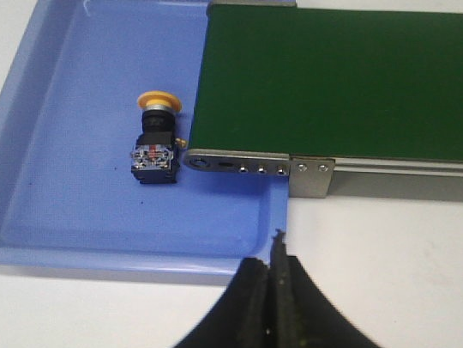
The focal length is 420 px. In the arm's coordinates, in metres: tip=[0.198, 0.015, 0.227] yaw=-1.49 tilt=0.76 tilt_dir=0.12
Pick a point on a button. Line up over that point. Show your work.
Button: at (155, 140)
Where the gripper would land: (266, 347)
Error right in the picture ≈ -0.099 m
Error up in the picture ≈ 0.162 m
Picture right, in the arm's axes = (cos(yaw), sin(yaw)) = (cos(-1.49), sin(-1.49)) = (0.081, -0.997)
Picture up, in the arm's axes = (-sin(yaw), cos(yaw)) = (0.997, 0.081)
Move = error right × picture right + error up × picture up = -0.099 × (0.081, -0.997) + 0.162 × (0.997, 0.081) = (0.153, 0.112) m
Goal = tip + move = (0.198, 0.015) + (0.153, 0.112) = (0.351, 0.127) m
Length of the move = √(0.153² + 0.112²) = 0.190 m
Lined up before the move (within 0.02 m)? 0.190 ≥ 0.02, so no
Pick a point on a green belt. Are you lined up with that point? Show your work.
Green belt: at (371, 86)
Where the gripper would land: (266, 347)
Error right in the picture ≈ 0.077 m
Error up in the picture ≈ 0.190 m
Picture right, in the arm's axes = (cos(yaw), sin(yaw)) = (cos(-1.49), sin(-1.49)) = (0.081, -0.997)
Picture up, in the arm's axes = (-sin(yaw), cos(yaw)) = (0.997, 0.081)
Move = error right × picture right + error up × picture up = 0.077 × (0.081, -0.997) + 0.190 × (0.997, 0.081) = (0.196, -0.061) m
Goal = tip + move = (0.198, 0.015) + (0.196, -0.061) = (0.394, -0.046) m
Length of the move = √(0.196² + (-0.061)²) = 0.205 m
Lined up (within 0.02 m)? 0.205 ≥ 0.02, so no
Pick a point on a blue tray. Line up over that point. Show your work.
Blue tray: at (45, 129)
Where the gripper would land: (266, 347)
Error right in the picture ≈ -0.211 m
Error up in the picture ≈ 0.186 m
Picture right, in the arm's axes = (cos(yaw), sin(yaw)) = (cos(-1.49), sin(-1.49)) = (0.081, -0.997)
Picture up, in the arm's axes = (-sin(yaw), cos(yaw)) = (0.997, 0.081)
Move = error right × picture right + error up × picture up = -0.211 × (0.081, -0.997) + 0.186 × (0.997, 0.081) = (0.168, 0.225) m
Goal = tip + move = (0.198, 0.015) + (0.168, 0.225) = (0.366, 0.240) m
Length of the move = √(0.168² + 0.225²) = 0.281 m
Lined up before the move (within 0.02 m)? 0.281 ≥ 0.02, so no
